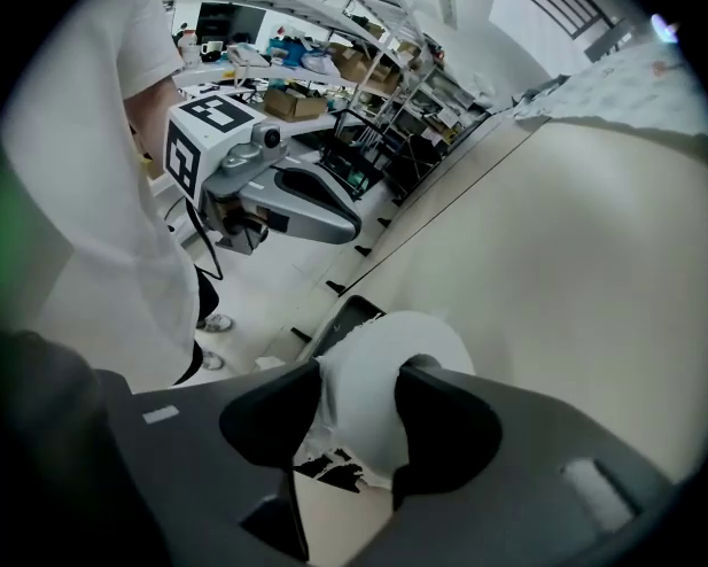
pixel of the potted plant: No potted plant in view
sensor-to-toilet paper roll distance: 10 centimetres
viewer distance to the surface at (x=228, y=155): 10 centimetres
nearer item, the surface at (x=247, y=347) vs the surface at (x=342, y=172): The surface at (x=247, y=347)
